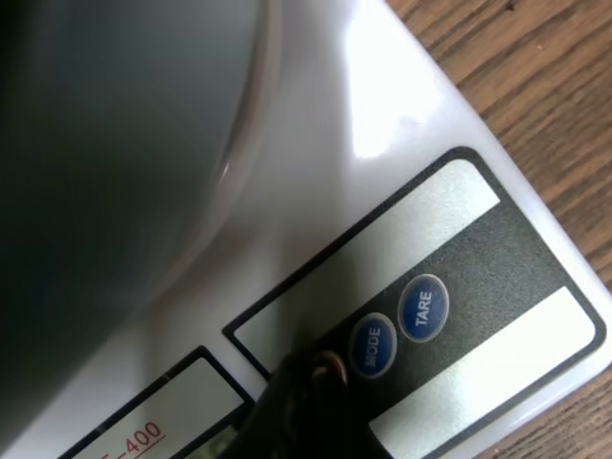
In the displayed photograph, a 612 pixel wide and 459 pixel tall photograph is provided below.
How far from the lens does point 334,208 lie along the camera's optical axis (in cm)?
9.0

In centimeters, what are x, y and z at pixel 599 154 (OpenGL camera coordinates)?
(7.4, 1.9, -10.2)

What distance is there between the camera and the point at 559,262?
0.088 m

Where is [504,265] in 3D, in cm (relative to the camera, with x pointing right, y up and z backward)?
(4.3, -0.8, -8.9)

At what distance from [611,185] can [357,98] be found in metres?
0.069

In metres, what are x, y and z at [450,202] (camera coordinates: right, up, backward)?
(0.031, 0.006, -0.088)

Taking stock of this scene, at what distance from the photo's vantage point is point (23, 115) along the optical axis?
0.101m

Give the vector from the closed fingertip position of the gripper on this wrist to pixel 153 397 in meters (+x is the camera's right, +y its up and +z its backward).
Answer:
(-0.037, -0.007, -0.005)

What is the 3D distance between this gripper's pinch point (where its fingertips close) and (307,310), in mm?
16

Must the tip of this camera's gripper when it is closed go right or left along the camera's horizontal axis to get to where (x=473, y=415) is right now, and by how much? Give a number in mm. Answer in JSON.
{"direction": "right", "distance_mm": 38}

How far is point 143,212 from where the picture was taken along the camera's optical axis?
0.096m

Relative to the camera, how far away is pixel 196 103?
0.093 meters

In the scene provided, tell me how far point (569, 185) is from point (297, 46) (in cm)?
7.6

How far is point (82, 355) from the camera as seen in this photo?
0.324 feet

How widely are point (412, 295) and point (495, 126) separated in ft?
0.164

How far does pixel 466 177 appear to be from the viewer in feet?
0.285

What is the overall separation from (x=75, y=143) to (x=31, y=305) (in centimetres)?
4.1

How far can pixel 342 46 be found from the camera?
0.087 m

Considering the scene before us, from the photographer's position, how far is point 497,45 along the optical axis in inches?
4.10

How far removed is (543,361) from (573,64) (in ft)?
0.240

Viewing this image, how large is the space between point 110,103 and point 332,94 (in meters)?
0.052
